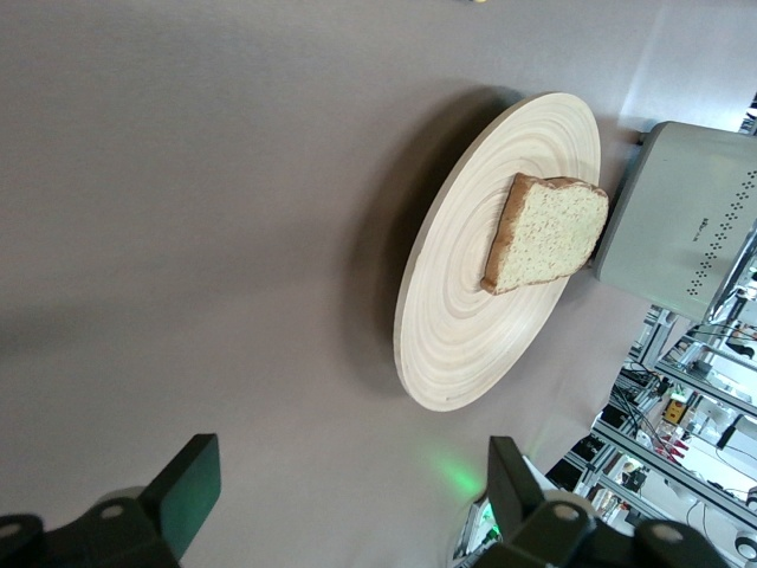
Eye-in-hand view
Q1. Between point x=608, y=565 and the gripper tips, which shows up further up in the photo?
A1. the gripper tips

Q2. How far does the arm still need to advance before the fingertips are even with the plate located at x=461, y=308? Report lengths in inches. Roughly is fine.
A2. roughly 11 in

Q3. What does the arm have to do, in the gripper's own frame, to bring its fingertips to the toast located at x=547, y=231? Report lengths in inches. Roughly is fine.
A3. 7 in right, 4 in up and 11 in forward

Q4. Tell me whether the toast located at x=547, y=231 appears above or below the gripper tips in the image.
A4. above

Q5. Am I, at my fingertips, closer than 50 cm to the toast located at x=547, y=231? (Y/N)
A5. Y

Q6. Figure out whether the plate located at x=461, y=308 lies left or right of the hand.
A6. right

